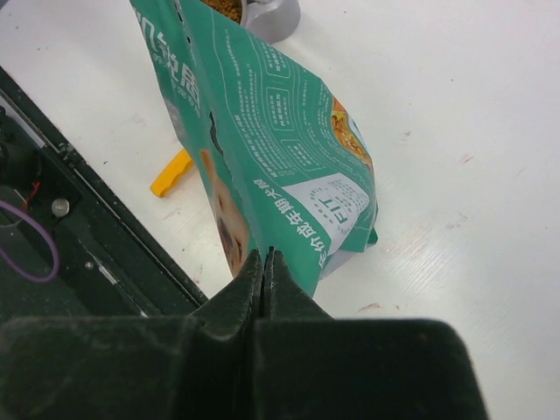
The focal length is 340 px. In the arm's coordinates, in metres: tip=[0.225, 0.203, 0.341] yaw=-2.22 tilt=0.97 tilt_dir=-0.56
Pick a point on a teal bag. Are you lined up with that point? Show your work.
Teal bag: pixel (276, 149)
Going straight down, the gripper lands at: (308, 248)
Gap right in the picture ~ -0.005 m
Gap up in the picture ~ 0.066 m
Picture right, in the arm's axes = (cos(yaw), sin(yaw)) = (cos(-2.22), sin(-2.22)) = (-0.605, -0.797)
Picture up, in the arm's axes = (-sin(yaw), cos(yaw)) = (0.797, -0.605)
Move = gap right * picture right + gap up * picture up = -0.005 * (-0.605, -0.797) + 0.066 * (0.797, -0.605) = (0.056, -0.036) m
Goal = tip + move = (0.225, 0.203) + (0.056, -0.036) = (0.281, 0.167) m
Length of the move = sqrt(0.056**2 + (-0.036)**2) = 0.067 m
Lined up (within 0.02 m)? 0.067 >= 0.02, so no
